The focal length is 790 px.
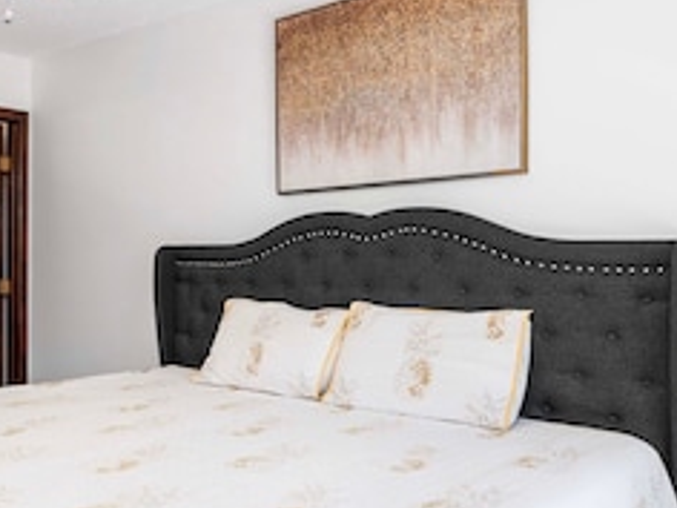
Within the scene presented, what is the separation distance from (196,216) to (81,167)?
96cm

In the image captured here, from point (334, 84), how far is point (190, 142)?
891mm

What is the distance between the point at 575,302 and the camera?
290cm

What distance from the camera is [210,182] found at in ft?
12.9

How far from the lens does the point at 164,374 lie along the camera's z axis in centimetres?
347

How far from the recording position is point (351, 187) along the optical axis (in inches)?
137

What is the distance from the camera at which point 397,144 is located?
3.33 meters

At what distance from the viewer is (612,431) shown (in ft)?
9.11

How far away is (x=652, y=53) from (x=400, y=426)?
146cm

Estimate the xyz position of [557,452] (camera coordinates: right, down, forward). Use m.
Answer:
(0.56, 0.55, 2.42)

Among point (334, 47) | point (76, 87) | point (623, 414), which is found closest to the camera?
point (623, 414)

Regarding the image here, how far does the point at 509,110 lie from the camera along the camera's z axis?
313cm

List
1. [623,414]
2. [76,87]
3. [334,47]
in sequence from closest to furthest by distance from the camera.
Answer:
[623,414] < [334,47] < [76,87]

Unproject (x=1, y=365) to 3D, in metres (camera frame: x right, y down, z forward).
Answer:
(-2.15, 0.72, 4.66)

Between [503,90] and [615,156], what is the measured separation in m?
0.44

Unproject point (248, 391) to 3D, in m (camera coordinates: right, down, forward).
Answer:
(-0.37, 0.54, 3.08)

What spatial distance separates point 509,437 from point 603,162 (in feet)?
3.38

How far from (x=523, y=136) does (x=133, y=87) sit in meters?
2.11

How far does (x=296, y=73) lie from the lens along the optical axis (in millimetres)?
3587

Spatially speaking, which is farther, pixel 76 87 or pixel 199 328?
pixel 76 87

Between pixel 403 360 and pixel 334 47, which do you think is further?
pixel 334 47

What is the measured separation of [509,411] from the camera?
2.67 m
